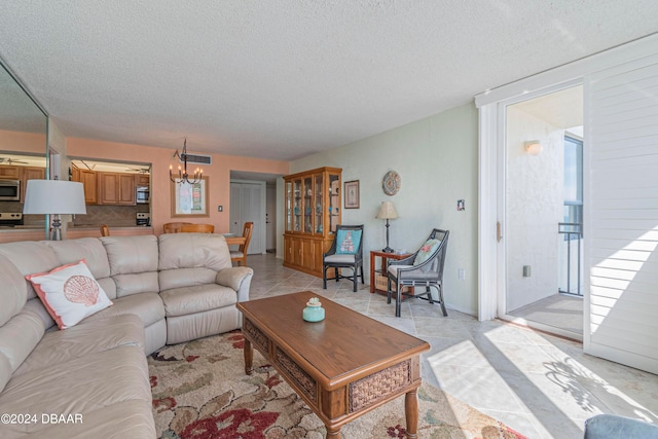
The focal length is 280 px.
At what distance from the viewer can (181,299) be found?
8.09 feet

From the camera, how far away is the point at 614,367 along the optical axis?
2.11m

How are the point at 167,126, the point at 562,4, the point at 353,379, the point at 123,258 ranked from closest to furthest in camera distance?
the point at 353,379 < the point at 562,4 < the point at 123,258 < the point at 167,126

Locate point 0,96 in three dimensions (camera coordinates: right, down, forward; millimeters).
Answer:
(-2706, -1016, 2342)

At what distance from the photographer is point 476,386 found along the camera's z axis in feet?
6.14

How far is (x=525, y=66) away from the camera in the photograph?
2469 mm

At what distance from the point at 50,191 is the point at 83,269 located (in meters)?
0.90

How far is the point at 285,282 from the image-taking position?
4824 mm

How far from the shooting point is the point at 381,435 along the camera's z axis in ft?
4.75

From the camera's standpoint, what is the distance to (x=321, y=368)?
46.0 inches

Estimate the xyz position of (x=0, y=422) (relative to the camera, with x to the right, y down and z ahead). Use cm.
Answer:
(-112, 69, 97)

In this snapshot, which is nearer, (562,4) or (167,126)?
(562,4)

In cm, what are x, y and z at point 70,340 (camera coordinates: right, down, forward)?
(-146, 69, 161)

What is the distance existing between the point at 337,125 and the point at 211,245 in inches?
94.3

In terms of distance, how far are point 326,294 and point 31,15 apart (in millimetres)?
3791

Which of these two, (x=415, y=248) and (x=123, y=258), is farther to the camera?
(x=415, y=248)

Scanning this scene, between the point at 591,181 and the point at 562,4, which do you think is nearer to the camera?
the point at 562,4

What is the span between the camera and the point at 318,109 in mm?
3479

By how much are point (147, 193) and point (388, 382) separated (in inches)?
294

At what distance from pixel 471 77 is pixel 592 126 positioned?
1057 millimetres

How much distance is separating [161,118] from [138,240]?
1797mm

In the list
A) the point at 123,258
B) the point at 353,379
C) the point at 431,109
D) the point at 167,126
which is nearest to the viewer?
the point at 353,379

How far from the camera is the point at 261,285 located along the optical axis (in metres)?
4.59
